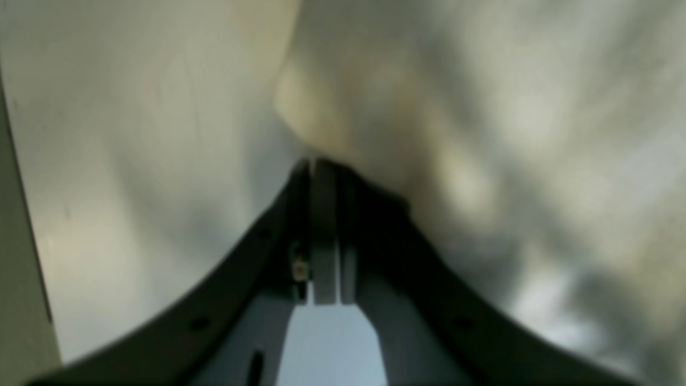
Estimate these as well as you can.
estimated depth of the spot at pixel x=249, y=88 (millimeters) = 117
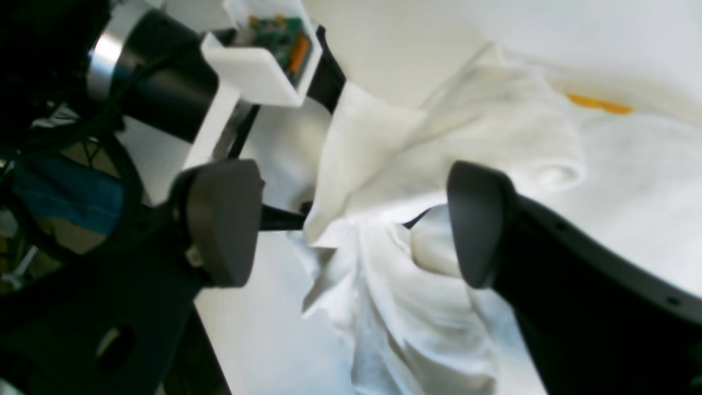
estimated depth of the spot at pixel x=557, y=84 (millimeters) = 189
